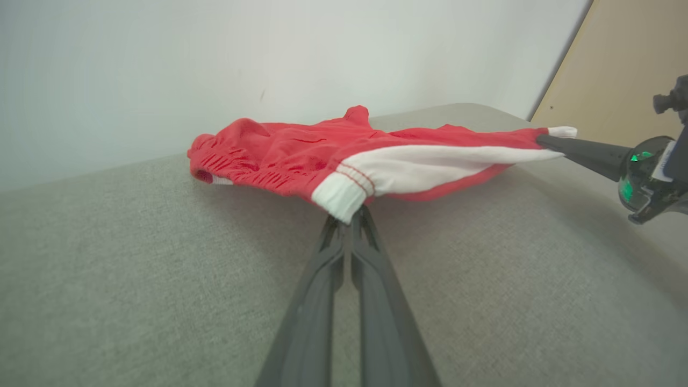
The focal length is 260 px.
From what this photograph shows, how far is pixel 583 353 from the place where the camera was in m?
0.156

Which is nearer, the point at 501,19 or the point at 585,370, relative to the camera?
the point at 585,370

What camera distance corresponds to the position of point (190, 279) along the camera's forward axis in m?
0.150

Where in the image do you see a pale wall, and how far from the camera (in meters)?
(269, 53), 0.411 meters

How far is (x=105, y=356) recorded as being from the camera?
0.115 metres

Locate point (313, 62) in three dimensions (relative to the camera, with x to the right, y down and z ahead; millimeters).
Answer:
(-56, -255, 461)

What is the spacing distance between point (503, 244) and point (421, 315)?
111 mm

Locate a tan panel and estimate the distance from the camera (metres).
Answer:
[618,59], 0.853 metres

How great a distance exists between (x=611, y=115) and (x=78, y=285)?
1.428 m

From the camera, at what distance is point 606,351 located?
16.0 cm

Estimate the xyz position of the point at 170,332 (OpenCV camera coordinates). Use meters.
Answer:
(-0.087, 0.065, 0.127)

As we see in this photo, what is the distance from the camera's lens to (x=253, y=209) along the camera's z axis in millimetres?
204

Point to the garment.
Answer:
(300, 156)

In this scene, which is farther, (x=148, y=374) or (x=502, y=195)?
(x=502, y=195)

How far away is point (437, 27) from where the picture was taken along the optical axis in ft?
1.919

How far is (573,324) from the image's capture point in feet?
0.558

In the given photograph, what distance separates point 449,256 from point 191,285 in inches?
6.84

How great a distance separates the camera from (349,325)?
143mm

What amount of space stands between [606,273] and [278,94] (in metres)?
0.491

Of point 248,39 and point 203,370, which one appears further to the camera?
point 248,39
